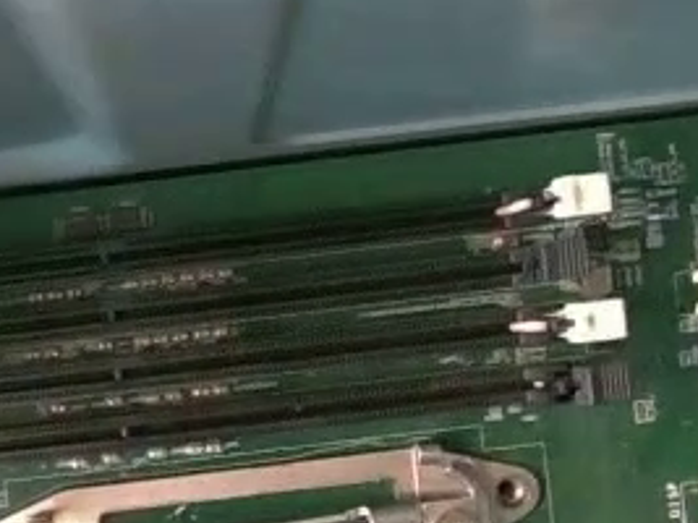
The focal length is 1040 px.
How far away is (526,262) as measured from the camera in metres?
0.186

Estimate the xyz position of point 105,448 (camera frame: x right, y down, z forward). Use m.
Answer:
(-0.043, 0.033, 0.178)

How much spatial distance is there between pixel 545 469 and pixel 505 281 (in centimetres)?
3.5

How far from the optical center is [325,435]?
184 mm

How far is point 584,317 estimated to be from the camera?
17.5cm

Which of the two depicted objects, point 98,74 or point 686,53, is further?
point 686,53

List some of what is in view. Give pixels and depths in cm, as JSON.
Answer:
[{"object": "cpu cover", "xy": [241, 490], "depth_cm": 18.1}]

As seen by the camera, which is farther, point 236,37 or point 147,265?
point 147,265

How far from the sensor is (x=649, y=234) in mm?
196

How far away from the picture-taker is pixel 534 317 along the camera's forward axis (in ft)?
0.610

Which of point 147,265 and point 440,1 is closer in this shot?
point 440,1

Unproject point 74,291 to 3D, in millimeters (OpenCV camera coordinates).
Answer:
(-49, 5, 179)

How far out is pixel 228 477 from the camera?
0.181m

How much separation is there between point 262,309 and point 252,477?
0.098ft

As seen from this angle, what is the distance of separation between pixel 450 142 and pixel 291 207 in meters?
0.031

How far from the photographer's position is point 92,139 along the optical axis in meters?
0.161

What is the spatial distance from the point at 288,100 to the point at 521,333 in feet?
0.205

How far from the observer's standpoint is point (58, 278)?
0.587 ft
